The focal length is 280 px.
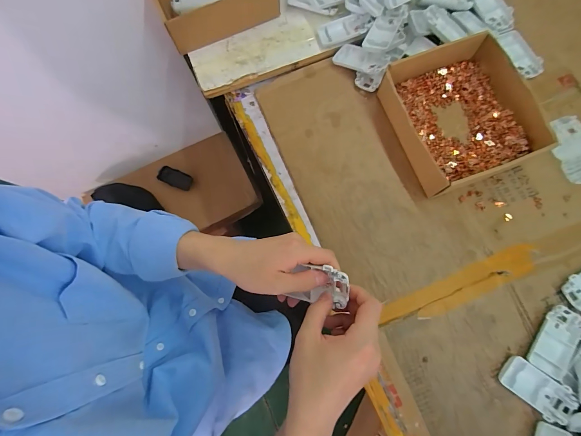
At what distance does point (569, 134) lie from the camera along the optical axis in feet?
1.53

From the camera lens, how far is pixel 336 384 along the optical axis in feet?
0.82

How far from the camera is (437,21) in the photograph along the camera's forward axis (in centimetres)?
48.9

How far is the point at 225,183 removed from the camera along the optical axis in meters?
0.92

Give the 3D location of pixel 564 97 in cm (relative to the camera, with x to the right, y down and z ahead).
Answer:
(47.3, -20.7, 48.6)

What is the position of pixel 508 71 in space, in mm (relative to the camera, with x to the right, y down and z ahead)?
(336, -226, 435)

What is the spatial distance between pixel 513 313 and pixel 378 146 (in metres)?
0.32

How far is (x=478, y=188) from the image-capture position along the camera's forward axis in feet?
1.49

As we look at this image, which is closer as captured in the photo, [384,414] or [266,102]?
[384,414]

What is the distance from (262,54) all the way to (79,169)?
598mm

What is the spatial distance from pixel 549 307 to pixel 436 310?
156 mm

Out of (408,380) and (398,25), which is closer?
(408,380)

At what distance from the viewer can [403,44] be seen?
50.1 centimetres

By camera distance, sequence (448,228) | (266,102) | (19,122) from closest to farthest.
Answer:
(448,228), (266,102), (19,122)

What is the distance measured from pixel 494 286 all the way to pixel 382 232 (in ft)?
0.57

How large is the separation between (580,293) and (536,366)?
0.412 feet

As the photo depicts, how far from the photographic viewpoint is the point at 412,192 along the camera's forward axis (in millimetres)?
461

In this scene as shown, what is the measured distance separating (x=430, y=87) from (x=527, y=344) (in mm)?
418

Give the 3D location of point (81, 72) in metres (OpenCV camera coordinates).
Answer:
(-0.424, -0.295, 0.573)

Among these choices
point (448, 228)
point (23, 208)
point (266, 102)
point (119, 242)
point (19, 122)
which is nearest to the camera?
point (23, 208)

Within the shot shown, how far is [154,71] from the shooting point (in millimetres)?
608

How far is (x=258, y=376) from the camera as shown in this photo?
48.2 centimetres
